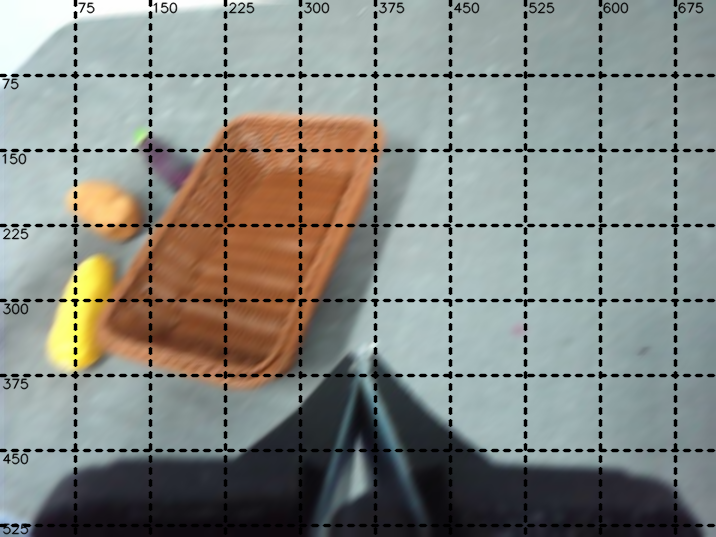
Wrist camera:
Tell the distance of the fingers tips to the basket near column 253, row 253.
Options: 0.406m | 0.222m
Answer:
0.406m
